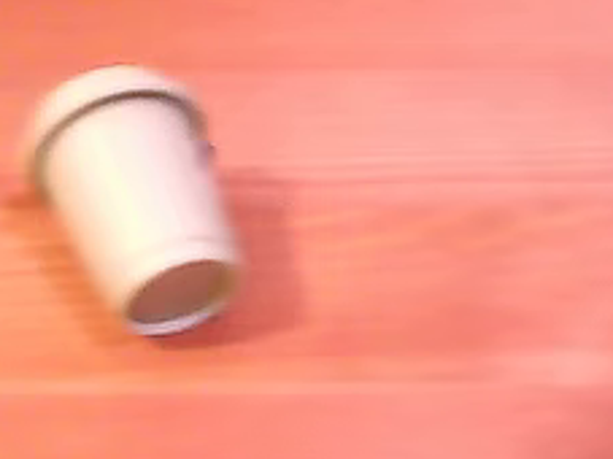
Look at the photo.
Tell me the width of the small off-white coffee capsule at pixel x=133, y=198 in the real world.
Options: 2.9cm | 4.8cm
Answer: 2.9cm
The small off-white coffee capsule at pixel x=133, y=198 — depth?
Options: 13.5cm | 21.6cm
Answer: 21.6cm
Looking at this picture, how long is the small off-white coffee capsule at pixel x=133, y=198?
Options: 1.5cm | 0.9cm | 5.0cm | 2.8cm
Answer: 5.0cm
